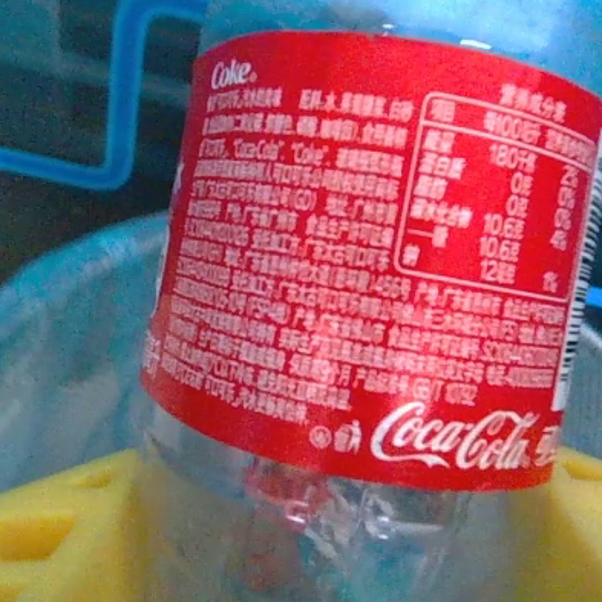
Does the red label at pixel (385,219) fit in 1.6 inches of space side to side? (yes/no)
no
